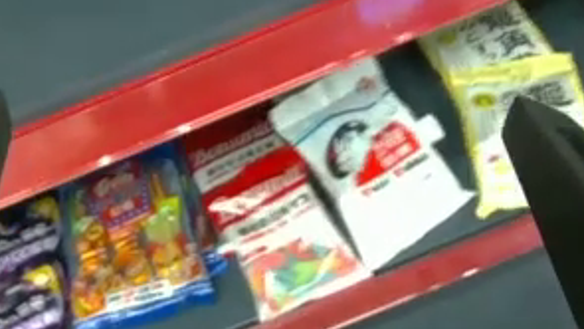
The camera is separated from the point at 299,113 by 75.3 cm.
The camera is separated from the point at 101,191 by 77.1 cm.
The camera is separated from the point at 563,10 by 84.5 cm.
The camera is separated from the point at 347,191 by 72.4 cm.
The camera is separated from the point at 394,220 by 71.5 cm.
